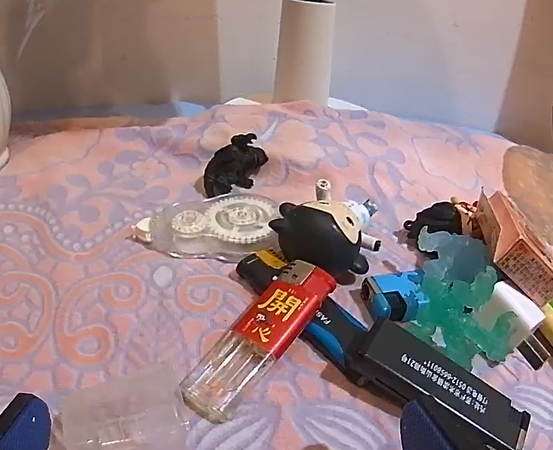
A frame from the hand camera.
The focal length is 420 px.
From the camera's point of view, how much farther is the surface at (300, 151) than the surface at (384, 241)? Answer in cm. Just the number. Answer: 4.9
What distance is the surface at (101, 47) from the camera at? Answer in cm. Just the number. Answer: 38.4
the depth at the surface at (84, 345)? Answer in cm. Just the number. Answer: 15.7
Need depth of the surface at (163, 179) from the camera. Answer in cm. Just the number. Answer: 27.0
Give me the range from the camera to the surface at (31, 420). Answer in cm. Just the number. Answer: 8.4
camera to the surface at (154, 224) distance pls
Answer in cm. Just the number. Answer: 21.4
